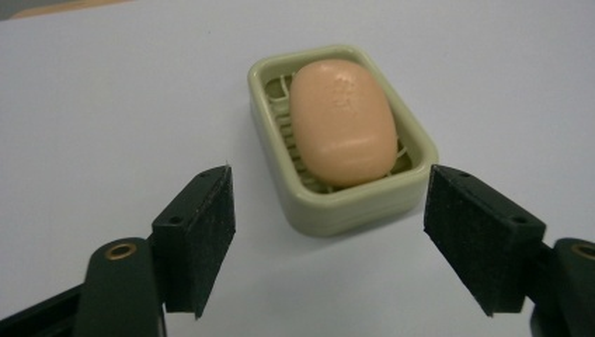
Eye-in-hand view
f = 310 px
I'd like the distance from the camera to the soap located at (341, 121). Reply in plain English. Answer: Looking through the camera, the soap located at (341, 121) is about 158 millimetres away.
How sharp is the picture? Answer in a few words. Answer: Slightly soft and grainy
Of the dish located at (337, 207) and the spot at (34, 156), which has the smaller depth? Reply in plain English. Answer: When the dish located at (337, 207) and the spot at (34, 156) are compared by distance to the camera, the closer is the dish located at (337, 207).
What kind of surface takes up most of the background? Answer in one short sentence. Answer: It is a plain, flat, whitish surface.
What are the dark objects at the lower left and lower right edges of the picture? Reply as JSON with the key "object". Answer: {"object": "gripper fingers"}
